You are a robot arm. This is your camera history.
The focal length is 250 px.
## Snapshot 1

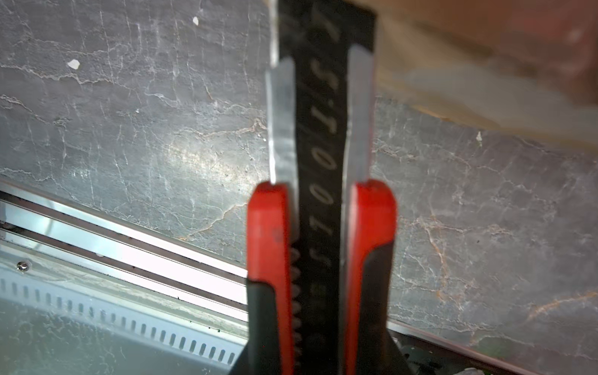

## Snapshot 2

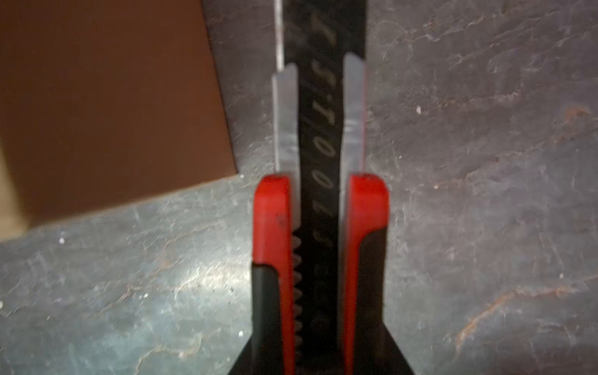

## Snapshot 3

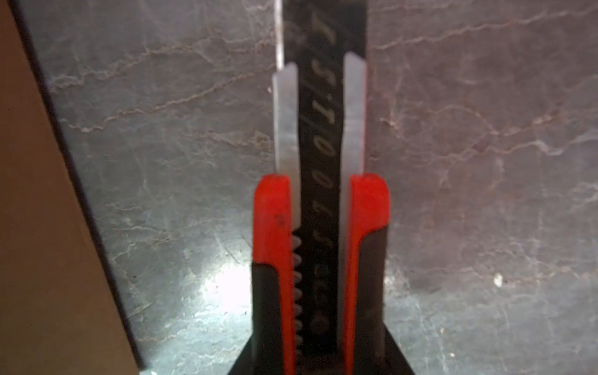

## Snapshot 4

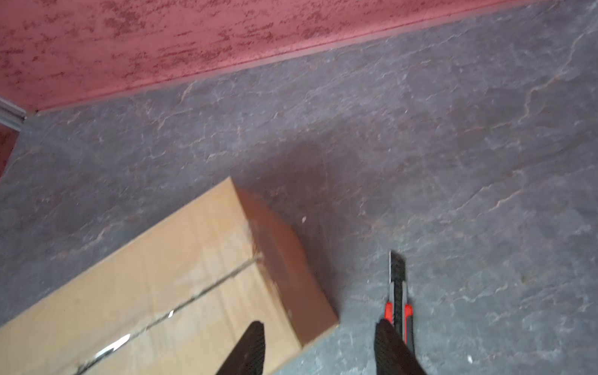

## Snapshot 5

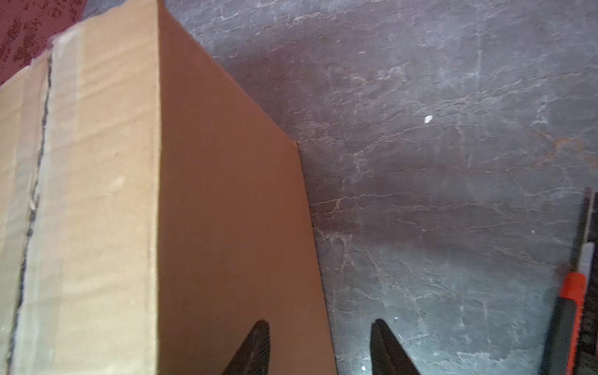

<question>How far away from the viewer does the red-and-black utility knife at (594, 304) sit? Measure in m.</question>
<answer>0.146 m.</answer>
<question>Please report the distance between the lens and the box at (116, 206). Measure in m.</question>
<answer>0.096 m.</answer>
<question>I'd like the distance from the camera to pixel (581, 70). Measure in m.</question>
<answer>0.179 m.</answer>
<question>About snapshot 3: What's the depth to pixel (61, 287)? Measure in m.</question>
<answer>0.099 m.</answer>
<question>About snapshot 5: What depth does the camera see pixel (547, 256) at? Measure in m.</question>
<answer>0.165 m.</answer>
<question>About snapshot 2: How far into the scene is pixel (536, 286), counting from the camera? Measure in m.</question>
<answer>0.219 m.</answer>
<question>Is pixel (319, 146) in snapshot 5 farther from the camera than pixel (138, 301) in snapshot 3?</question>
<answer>Yes.</answer>
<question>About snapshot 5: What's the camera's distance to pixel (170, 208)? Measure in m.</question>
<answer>0.094 m.</answer>
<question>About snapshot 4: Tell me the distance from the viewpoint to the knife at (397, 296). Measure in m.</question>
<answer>0.279 m.</answer>
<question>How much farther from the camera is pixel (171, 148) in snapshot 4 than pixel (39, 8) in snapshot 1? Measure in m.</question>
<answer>0.267 m.</answer>
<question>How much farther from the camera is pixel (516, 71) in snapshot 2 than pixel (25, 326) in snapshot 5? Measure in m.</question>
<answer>0.099 m.</answer>
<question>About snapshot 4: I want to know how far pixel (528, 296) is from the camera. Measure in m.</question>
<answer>0.249 m.</answer>
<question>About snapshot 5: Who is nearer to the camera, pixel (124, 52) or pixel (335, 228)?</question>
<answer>Pixel (124, 52).</answer>
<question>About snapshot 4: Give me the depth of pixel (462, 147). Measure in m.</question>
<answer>0.320 m.</answer>
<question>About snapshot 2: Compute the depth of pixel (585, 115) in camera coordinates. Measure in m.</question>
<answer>0.198 m.</answer>
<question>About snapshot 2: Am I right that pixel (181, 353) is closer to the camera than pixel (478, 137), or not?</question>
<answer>No.</answer>
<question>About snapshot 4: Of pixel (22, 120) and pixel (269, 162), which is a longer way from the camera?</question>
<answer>Pixel (22, 120).</answer>
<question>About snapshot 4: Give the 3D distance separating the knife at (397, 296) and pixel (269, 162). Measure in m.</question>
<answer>0.248 m.</answer>
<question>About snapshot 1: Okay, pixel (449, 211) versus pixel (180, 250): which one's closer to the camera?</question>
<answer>Pixel (449, 211).</answer>
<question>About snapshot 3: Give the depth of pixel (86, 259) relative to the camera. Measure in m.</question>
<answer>0.109 m.</answer>
